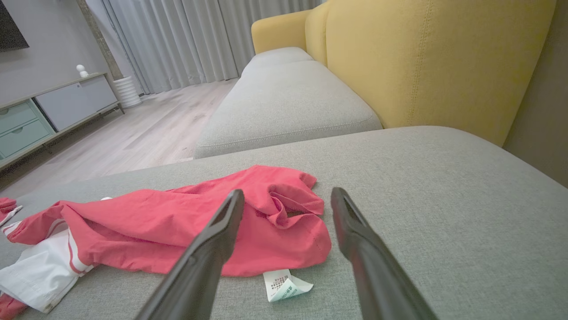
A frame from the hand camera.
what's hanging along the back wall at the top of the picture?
grey curtains
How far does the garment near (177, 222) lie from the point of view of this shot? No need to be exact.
approx. 23 cm
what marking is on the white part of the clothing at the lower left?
it has a thin red stripe running along near its edge.
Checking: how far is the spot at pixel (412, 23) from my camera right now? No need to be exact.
approx. 46 cm
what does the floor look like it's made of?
it looks like pale wood or wood-look planks.
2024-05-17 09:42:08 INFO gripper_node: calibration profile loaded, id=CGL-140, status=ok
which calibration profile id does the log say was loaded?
CGL-140
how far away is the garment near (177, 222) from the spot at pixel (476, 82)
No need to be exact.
approx. 65 cm
